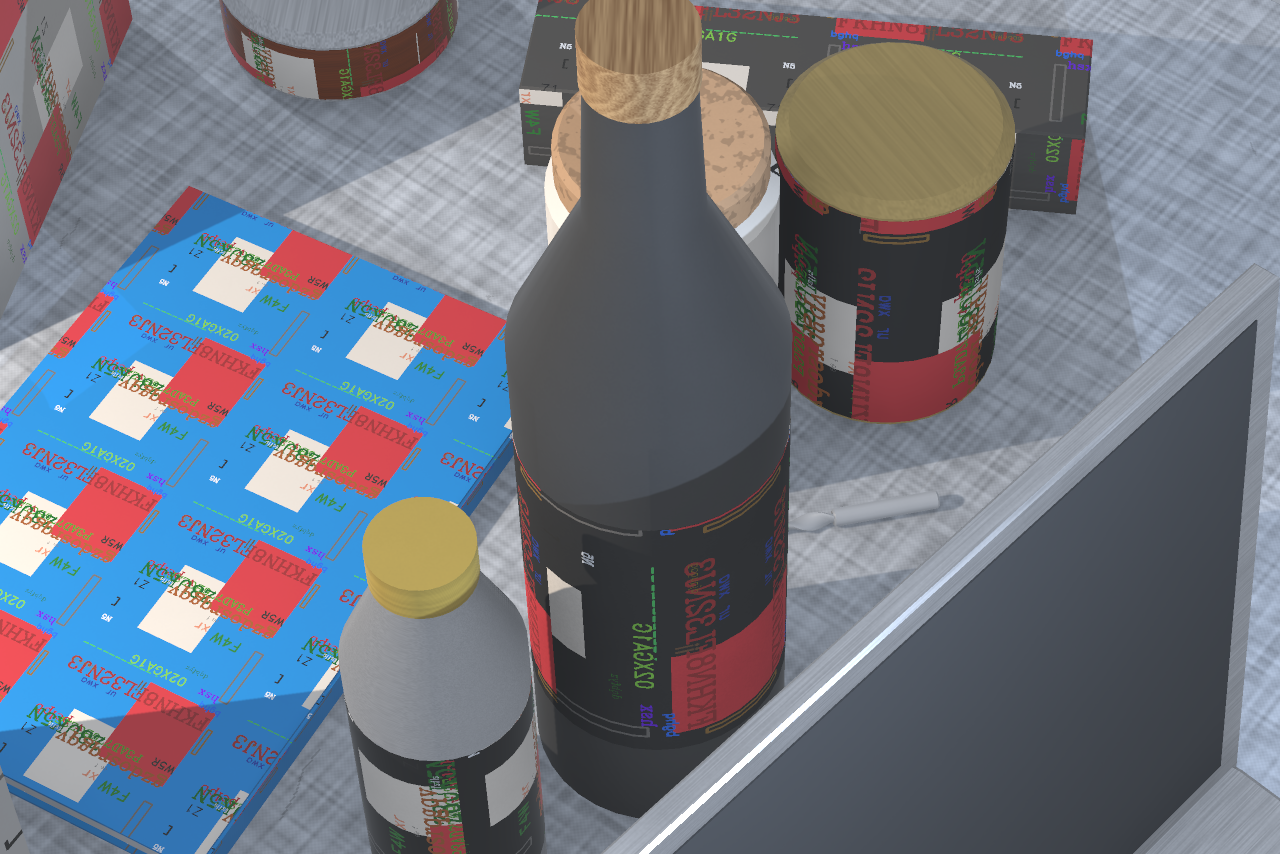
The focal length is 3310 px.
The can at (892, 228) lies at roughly 100.3 cm from the camera.
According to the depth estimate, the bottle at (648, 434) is 84.7 cm from the camera.
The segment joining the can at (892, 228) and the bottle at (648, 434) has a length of 18.4 cm.
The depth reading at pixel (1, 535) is 105.3 cm.
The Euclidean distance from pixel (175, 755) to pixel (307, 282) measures 18.8 cm.
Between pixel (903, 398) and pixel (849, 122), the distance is 10.1 cm.
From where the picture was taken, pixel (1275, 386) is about 109.1 cm away.
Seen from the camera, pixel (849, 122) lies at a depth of 101.8 cm.
